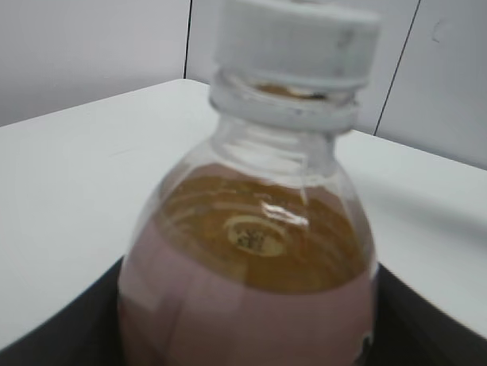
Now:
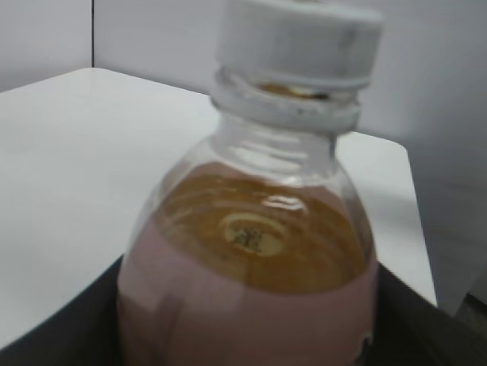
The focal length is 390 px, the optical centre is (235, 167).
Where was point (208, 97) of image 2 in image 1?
hidden
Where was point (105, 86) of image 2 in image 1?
[198, 97]
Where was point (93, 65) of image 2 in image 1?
[184, 77]
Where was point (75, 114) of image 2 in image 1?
[172, 121]
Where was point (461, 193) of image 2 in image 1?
out of view
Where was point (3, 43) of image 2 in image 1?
[113, 54]
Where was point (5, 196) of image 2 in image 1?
[113, 192]
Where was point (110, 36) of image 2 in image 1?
[205, 51]
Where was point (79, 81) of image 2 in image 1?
[175, 91]
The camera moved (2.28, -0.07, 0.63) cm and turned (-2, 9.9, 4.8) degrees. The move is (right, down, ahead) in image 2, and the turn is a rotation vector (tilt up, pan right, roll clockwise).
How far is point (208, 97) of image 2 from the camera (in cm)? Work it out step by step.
Same point in image 1: hidden, so can't triangulate
Estimated depth ≈ 67.4 cm
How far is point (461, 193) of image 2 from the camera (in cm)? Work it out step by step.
Same point in image 1: out of view, so can't triangulate
Estimated depth ≈ 58.9 cm
